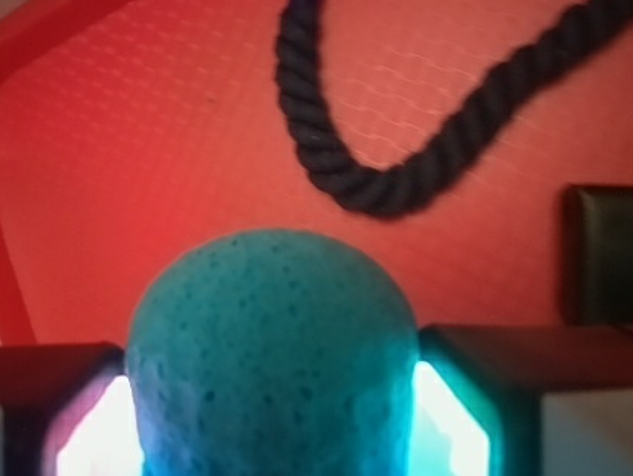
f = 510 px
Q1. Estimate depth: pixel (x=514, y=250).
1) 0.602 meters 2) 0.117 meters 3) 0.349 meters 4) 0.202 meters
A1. 4) 0.202 meters

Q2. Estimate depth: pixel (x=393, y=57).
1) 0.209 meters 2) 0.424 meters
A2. 1) 0.209 meters

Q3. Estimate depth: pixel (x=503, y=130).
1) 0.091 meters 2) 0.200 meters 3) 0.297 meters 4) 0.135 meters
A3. 2) 0.200 meters

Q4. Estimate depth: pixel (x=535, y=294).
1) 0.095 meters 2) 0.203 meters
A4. 2) 0.203 meters

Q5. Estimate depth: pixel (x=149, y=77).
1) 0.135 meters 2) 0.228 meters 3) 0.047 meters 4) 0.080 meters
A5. 2) 0.228 meters

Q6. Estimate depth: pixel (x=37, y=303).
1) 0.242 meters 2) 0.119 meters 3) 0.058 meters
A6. 1) 0.242 meters

